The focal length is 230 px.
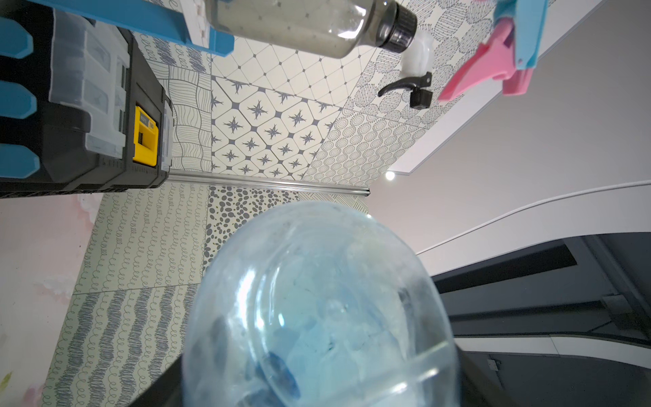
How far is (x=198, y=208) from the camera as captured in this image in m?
0.778

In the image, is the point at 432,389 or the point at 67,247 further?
the point at 67,247

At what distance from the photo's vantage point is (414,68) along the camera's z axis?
0.210 m

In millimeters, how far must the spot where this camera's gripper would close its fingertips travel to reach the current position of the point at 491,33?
187

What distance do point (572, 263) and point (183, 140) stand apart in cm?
238.9

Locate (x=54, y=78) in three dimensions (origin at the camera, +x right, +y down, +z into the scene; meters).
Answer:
(-0.209, -0.088, 0.179)

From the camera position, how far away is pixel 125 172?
28.9 centimetres

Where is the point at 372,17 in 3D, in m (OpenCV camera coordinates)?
(0.038, -0.126, 0.170)

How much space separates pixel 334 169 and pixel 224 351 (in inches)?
34.23

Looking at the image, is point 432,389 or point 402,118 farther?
point 402,118

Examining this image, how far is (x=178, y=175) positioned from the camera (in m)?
0.780

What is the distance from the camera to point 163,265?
66.7 cm

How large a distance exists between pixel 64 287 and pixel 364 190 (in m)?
0.988

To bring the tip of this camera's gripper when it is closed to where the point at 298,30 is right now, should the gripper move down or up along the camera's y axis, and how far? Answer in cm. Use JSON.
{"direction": "up", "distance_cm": 16.3}

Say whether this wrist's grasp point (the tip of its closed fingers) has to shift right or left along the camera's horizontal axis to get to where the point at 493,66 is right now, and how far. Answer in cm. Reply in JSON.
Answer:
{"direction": "right", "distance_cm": 10.7}

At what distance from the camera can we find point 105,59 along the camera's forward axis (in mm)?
221

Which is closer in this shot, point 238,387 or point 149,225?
point 238,387

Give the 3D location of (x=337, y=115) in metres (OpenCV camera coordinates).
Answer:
(0.049, -0.228, 0.673)

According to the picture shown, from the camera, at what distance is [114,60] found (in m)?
0.238

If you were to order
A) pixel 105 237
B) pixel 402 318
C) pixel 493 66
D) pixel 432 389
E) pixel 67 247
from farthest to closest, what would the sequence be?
pixel 105 237, pixel 67 247, pixel 493 66, pixel 402 318, pixel 432 389

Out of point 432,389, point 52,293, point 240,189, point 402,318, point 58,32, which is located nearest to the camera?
point 432,389

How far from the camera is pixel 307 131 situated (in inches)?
28.13

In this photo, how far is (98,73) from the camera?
0.690 feet

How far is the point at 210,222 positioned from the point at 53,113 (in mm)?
634

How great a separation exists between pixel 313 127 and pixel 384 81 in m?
0.230

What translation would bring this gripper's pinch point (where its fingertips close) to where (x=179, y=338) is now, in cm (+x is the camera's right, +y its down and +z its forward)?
(-37.9, 30.0, 51.3)

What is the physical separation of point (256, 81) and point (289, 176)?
0.416 metres
